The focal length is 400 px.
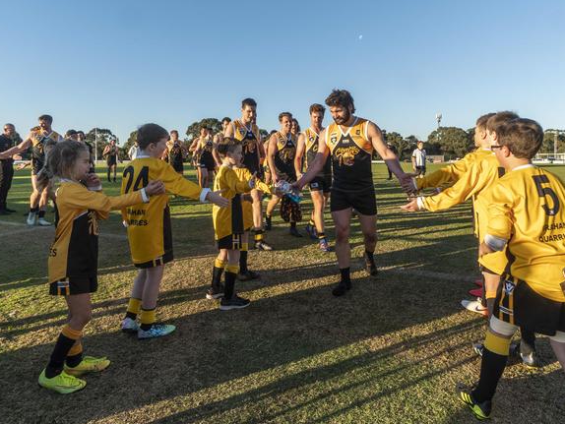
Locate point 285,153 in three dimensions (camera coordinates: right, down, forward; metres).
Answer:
(0.08, -1.26, 8.64)

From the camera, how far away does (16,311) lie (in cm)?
424

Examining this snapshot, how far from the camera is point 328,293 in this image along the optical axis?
467 centimetres

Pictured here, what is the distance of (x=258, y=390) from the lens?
276 centimetres

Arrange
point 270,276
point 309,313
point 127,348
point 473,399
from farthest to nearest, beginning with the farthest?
point 270,276
point 309,313
point 127,348
point 473,399

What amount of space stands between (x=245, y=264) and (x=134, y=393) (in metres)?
2.60

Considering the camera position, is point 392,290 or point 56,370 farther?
point 392,290

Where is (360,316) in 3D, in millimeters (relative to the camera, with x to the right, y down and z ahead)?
(799, 1065, 3992)

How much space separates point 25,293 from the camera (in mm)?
4748

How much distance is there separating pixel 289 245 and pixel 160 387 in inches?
174

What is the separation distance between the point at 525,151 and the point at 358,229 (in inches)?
247

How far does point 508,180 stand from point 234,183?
2.74 m

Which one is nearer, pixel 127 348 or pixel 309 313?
pixel 127 348

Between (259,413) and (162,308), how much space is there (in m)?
2.16

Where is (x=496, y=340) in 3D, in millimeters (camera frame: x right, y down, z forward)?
(1334, 803, 2405)

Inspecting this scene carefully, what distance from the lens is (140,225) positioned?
3.54 metres

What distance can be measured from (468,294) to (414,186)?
1.72 meters

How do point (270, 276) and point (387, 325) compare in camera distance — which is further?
point (270, 276)

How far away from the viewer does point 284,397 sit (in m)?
2.66

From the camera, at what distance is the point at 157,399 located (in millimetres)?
2691

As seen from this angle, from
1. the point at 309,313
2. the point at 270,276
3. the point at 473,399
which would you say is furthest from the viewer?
the point at 270,276

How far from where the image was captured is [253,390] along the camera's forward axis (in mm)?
2765

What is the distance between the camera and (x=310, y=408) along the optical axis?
2.55m
